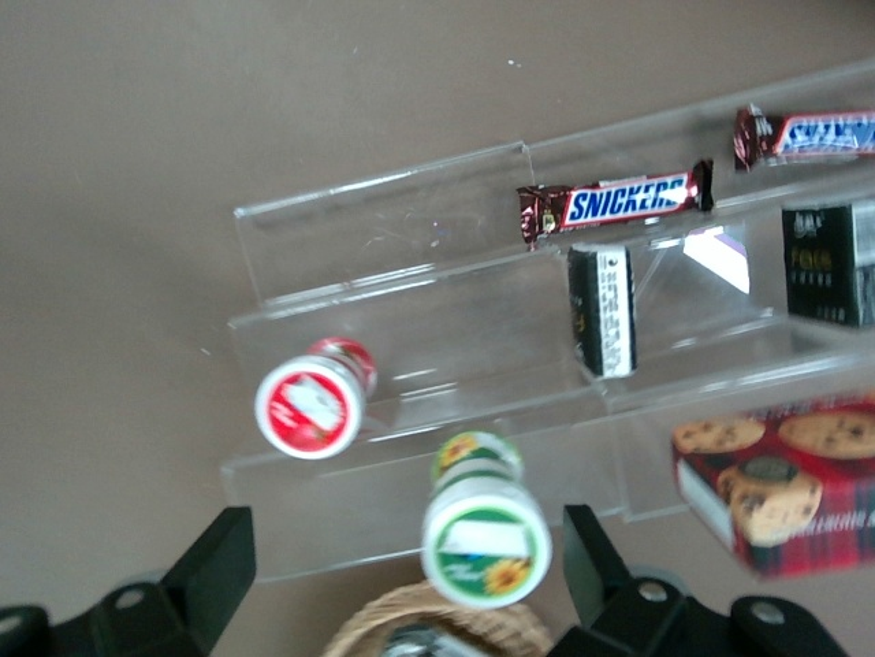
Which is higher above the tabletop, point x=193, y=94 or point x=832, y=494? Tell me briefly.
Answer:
Of point x=193, y=94 and point x=832, y=494, point x=832, y=494 is higher.
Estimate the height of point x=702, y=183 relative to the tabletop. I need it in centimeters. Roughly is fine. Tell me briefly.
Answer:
Relative to the tabletop, the height of point x=702, y=183 is 5 cm.
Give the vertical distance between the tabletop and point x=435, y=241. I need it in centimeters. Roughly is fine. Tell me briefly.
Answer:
Relative to the tabletop, the height of point x=435, y=241 is 0 cm.
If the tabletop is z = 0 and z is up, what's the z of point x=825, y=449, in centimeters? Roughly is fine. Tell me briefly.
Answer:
Measured up from the tabletop, point x=825, y=449 is at 21 cm.
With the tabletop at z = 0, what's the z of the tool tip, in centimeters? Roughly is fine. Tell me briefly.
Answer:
The tool tip's height over the tabletop is 30 cm.
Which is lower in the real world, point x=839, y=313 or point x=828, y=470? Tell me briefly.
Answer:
The one that's lower is point x=839, y=313.
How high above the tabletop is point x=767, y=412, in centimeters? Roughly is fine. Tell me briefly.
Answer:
Relative to the tabletop, the height of point x=767, y=412 is 16 cm.
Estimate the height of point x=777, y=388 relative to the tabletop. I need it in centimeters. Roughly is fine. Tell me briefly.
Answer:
Point x=777, y=388 is 15 cm above the tabletop.
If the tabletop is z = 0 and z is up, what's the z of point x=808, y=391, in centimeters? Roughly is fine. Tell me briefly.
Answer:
Measured up from the tabletop, point x=808, y=391 is at 15 cm.
